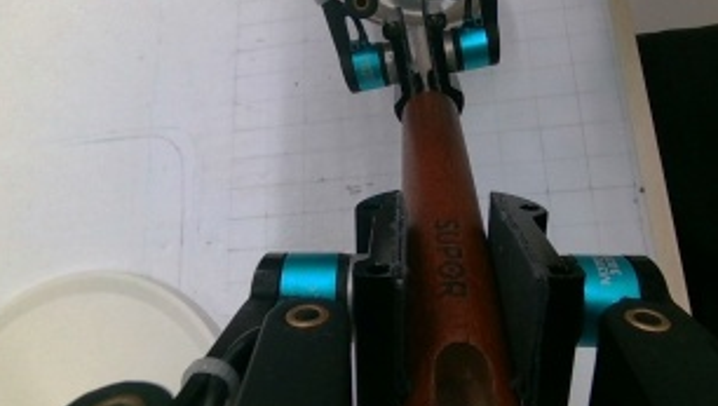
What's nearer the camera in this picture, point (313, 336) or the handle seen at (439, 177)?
point (313, 336)
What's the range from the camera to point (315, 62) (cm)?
around 33.4 cm
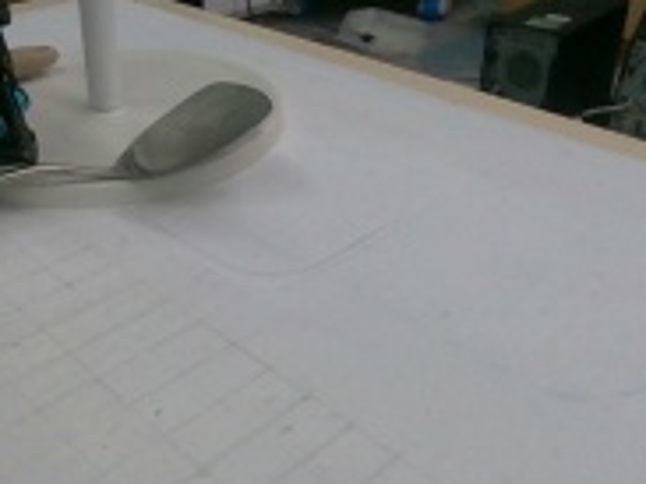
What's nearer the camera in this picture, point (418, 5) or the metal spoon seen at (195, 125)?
the metal spoon seen at (195, 125)
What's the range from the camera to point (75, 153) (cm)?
around 39.8 cm
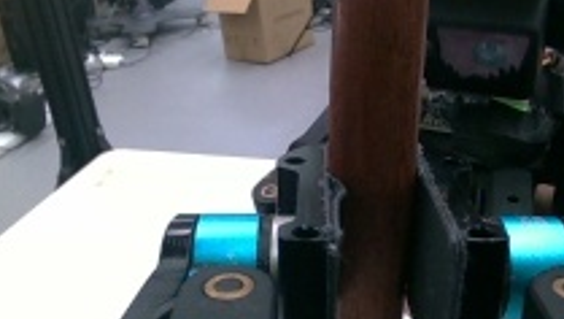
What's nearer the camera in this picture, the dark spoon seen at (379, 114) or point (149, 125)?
the dark spoon seen at (379, 114)
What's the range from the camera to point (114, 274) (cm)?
around 51.6 cm
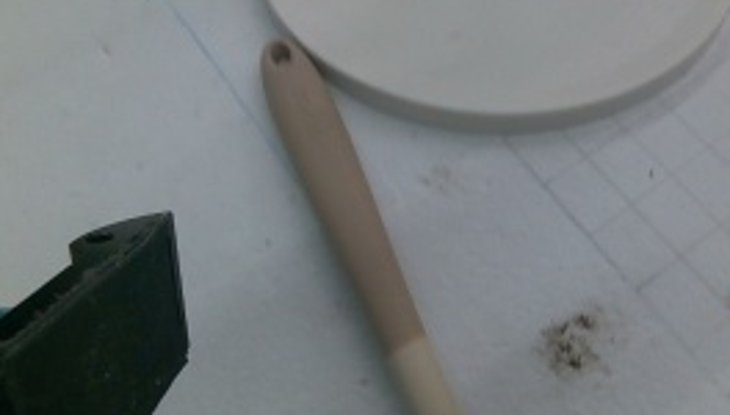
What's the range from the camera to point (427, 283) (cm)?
around 20.0 cm
